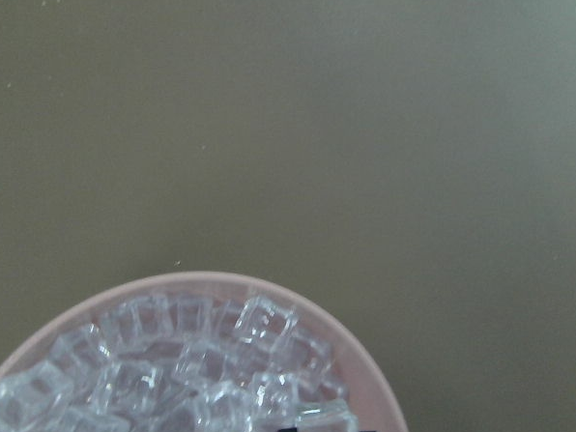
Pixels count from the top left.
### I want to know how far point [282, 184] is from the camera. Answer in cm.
33.7

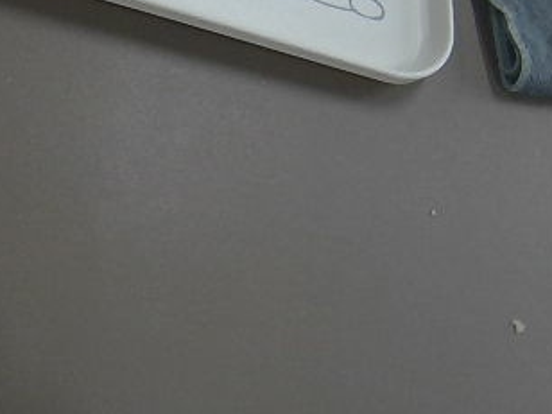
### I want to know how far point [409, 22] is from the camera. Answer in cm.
39.8

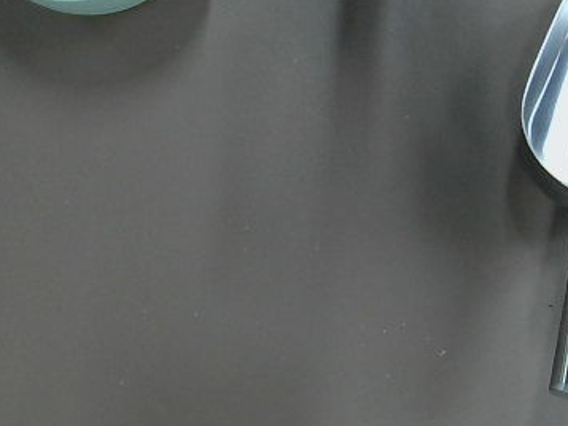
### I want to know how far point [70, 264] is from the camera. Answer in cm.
41.3

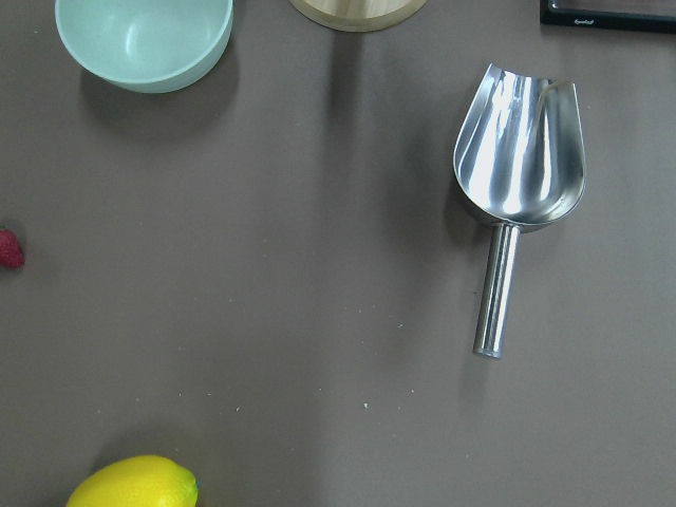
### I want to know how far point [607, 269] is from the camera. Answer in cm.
38.3

